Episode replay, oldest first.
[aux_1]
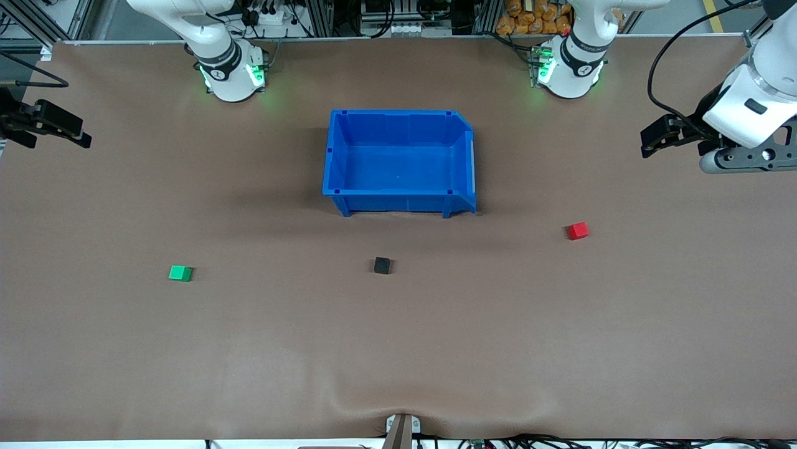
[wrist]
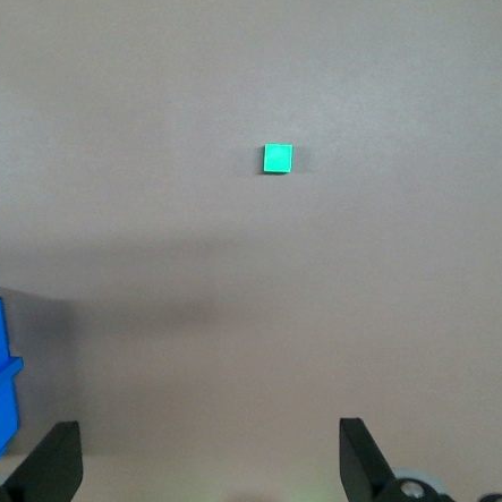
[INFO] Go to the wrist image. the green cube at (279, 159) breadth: 3.9cm
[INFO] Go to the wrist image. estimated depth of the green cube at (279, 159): 57.7cm
